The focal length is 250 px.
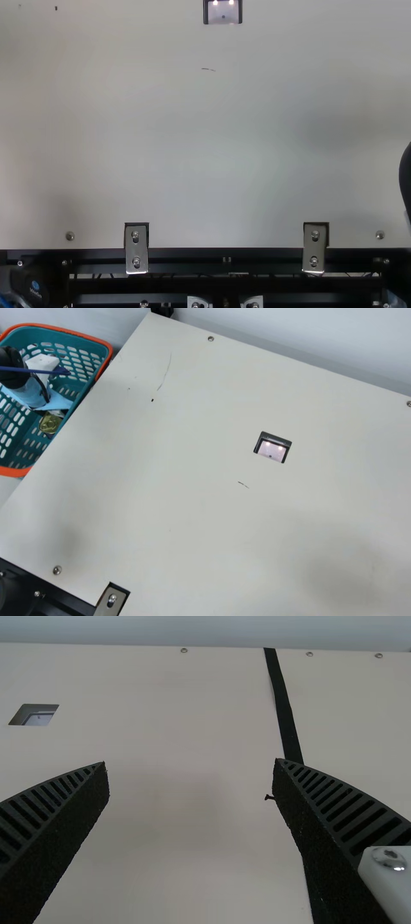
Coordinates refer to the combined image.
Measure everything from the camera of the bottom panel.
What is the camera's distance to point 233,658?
0.491 metres

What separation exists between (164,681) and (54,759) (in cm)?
22.0

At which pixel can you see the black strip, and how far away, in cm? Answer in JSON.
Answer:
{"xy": [285, 712], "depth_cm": 39.7}

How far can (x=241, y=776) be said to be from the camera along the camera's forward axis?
1.060 feet

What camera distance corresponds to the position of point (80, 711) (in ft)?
1.309

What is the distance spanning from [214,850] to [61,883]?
15.6cm

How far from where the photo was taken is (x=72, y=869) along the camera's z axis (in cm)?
25.4

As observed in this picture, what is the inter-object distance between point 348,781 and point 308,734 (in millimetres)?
87

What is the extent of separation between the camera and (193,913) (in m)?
0.231

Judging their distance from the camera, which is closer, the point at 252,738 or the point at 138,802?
the point at 138,802

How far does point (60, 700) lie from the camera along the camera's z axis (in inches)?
16.41

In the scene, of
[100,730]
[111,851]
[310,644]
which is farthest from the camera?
[310,644]

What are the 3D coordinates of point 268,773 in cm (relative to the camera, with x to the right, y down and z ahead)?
(8.1, 0.6, 32.6)

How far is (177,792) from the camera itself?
1.014 feet

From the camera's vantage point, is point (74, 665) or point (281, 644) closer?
point (74, 665)

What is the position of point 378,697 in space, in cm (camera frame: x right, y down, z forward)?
(29.3, -12.3, 42.4)

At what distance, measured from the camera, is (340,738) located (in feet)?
1.199

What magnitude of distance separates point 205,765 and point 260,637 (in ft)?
1.199
